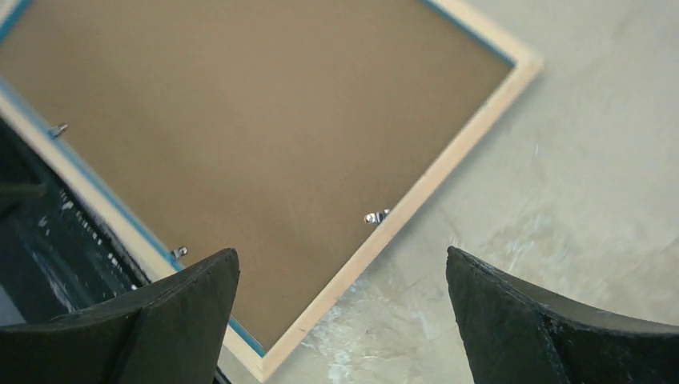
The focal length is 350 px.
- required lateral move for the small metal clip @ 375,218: right
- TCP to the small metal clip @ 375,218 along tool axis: 10.3 centimetres
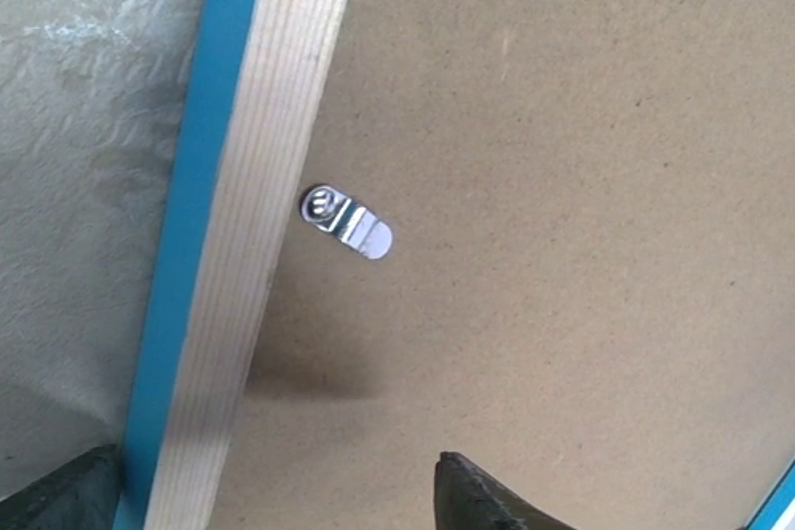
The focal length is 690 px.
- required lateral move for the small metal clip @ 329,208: right
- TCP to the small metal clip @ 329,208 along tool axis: 3.2 centimetres
